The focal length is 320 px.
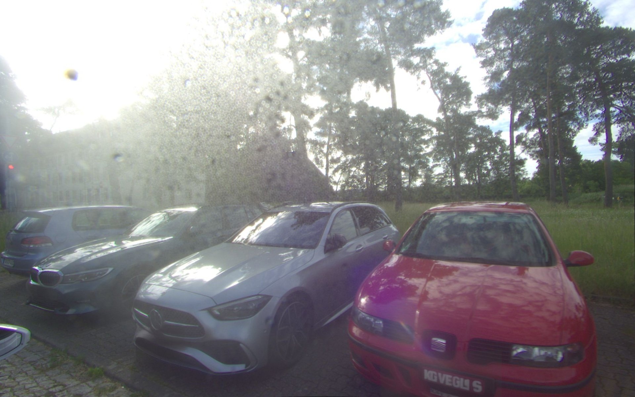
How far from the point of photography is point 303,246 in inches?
152

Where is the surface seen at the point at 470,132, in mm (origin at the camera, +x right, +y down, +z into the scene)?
(23937, -10846, 50804)

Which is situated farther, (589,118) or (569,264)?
(589,118)

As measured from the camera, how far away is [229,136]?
90.0ft

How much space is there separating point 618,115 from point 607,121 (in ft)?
18.2

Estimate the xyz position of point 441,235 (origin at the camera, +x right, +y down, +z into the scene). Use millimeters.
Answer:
(1899, 456, 4987)

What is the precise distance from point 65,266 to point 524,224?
5.41 metres

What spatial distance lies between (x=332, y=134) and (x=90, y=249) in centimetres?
923

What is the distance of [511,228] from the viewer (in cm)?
382

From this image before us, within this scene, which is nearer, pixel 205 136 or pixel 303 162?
pixel 205 136

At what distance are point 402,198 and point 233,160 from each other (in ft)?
43.2

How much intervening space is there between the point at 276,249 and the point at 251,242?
575 millimetres

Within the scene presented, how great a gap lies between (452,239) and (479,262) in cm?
65

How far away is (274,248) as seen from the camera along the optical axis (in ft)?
12.4

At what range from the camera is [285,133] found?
10713 mm

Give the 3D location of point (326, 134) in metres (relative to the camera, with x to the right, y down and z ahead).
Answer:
(0.32, -2.57, 12.33)

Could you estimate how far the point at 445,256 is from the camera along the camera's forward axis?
3978mm

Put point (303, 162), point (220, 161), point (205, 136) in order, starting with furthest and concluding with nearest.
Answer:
point (220, 161), point (303, 162), point (205, 136)

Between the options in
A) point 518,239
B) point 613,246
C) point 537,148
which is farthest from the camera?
point 537,148

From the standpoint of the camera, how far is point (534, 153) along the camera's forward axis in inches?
1858

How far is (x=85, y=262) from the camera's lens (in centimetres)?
417

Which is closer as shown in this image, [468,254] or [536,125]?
[468,254]

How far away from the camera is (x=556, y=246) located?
9.62 feet
